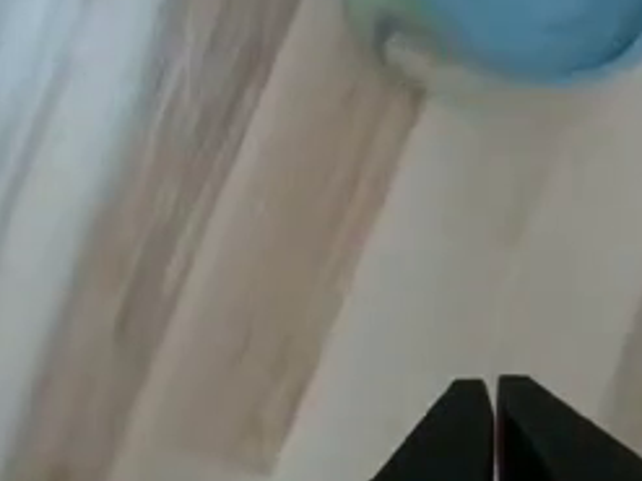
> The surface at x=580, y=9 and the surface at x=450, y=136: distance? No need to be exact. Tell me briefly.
Just about 8 cm.
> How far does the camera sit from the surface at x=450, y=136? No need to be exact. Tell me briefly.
25 cm, roughly.
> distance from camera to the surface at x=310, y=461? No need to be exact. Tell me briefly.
That's 26 cm.
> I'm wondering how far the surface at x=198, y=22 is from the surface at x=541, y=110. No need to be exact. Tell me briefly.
approx 10 cm
